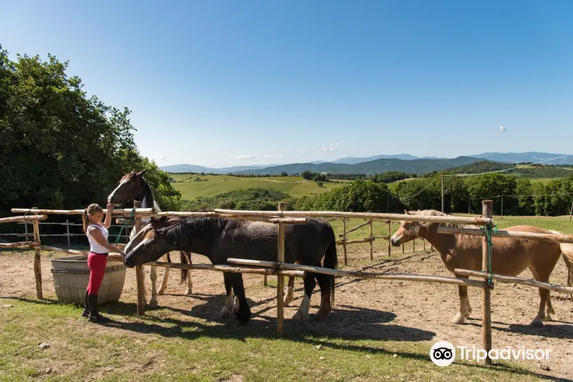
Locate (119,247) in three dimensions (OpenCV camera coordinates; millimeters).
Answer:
(-3151, 1074, 6367)

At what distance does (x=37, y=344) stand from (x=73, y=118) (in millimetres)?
17227

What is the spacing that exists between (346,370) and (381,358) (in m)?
0.62

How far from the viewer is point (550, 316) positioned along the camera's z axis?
18.5ft

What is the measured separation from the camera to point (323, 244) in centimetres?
594

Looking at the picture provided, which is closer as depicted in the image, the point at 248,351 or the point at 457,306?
the point at 248,351

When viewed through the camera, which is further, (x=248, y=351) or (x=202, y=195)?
(x=202, y=195)

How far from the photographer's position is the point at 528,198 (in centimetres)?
5284

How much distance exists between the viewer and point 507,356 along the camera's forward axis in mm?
4215

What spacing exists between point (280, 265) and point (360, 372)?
71.2 inches

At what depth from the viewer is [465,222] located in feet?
13.9

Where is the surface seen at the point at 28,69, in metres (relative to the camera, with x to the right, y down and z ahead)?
(-13.86, -6.54, 18.12)

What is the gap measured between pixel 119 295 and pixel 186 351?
2948mm

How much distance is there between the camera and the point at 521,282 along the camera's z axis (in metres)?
4.04

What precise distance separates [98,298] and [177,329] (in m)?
1.98

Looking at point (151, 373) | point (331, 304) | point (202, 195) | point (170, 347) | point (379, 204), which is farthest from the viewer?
point (202, 195)

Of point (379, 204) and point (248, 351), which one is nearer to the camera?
point (248, 351)

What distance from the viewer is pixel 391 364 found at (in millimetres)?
3953

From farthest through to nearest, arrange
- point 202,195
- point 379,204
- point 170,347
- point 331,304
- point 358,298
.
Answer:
point 202,195 > point 379,204 > point 358,298 > point 331,304 > point 170,347

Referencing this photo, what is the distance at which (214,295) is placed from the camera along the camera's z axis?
7555 mm

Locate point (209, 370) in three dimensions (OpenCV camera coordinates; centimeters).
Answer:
(-86, 200, 376)

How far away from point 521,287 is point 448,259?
131 inches

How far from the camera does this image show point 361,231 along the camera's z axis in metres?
25.7
